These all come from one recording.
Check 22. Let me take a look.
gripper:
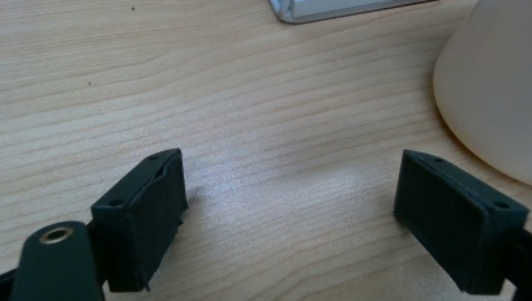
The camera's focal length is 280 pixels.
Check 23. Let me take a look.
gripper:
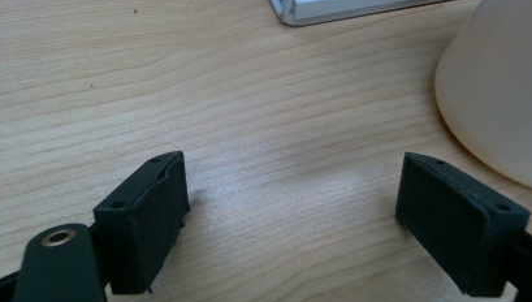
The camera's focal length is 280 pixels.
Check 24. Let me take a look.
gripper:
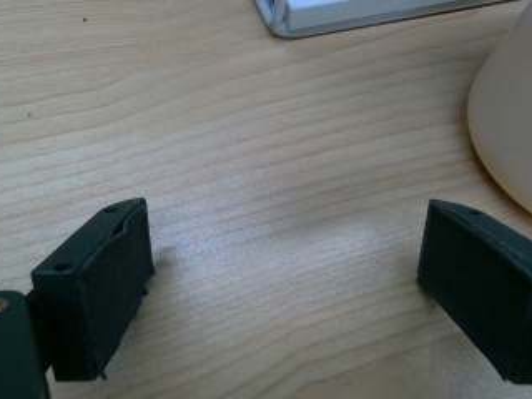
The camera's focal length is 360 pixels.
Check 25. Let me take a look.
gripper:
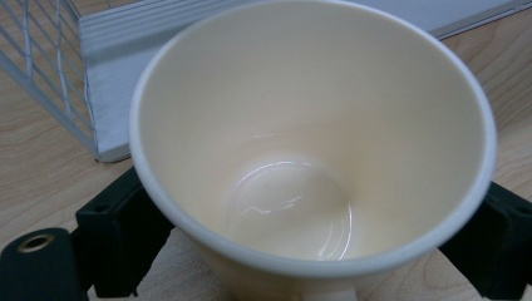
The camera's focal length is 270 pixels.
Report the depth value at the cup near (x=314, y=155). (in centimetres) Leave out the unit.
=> 13.7
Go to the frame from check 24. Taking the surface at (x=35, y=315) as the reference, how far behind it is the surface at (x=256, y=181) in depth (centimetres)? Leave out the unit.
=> 5.8
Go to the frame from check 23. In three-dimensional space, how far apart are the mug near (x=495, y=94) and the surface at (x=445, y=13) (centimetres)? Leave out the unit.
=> 8.9
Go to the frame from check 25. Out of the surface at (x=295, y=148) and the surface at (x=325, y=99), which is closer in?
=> surface at (x=325, y=99)
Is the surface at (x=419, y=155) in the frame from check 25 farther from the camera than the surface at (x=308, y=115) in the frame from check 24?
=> no
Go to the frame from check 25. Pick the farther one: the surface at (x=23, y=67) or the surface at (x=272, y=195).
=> surface at (x=23, y=67)
